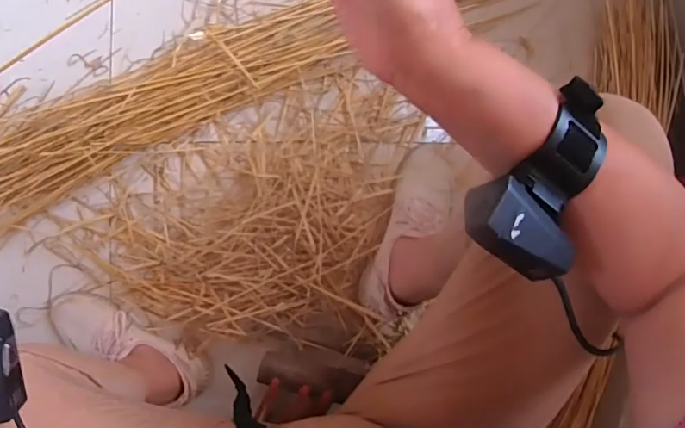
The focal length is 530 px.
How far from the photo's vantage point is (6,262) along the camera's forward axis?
64.6 centimetres

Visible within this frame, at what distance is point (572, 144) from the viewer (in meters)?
0.262

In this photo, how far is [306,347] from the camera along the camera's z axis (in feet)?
2.272

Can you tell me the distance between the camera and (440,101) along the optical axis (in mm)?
266

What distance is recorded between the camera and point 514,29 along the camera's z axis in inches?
30.78

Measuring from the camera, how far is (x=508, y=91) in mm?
254

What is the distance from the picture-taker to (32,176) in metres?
0.608

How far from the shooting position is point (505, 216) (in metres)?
0.260

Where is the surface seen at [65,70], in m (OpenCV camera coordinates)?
(-0.381, -0.205, 0.651)

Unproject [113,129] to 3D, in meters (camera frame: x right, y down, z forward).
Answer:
(-0.294, -0.110, 0.634)

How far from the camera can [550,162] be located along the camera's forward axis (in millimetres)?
269

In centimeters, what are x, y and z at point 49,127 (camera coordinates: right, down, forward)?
(-38.7, -11.7, 62.5)
